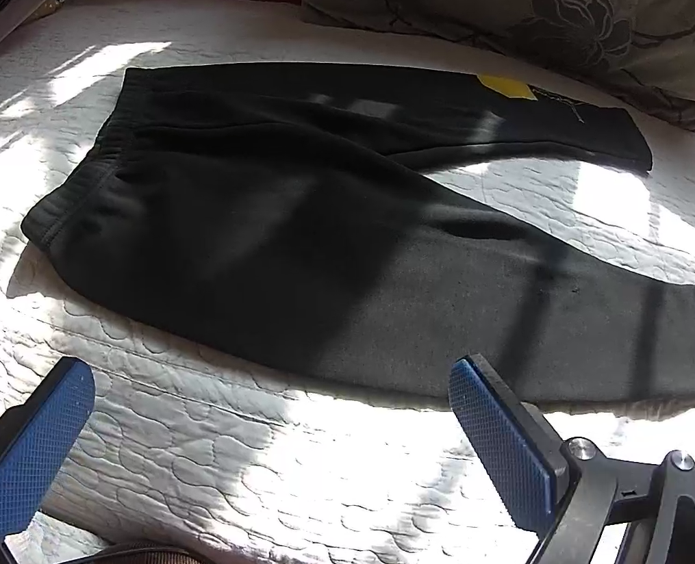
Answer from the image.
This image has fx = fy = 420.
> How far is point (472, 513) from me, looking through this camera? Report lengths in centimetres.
~20.7 cm.
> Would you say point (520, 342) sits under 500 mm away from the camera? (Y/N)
Y.
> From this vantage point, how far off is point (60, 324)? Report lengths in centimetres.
~21.5 cm.
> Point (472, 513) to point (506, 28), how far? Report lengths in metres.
~0.519 m.
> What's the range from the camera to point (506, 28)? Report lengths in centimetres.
~43.9 cm.
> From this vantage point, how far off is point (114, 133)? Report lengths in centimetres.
~27.8 cm.
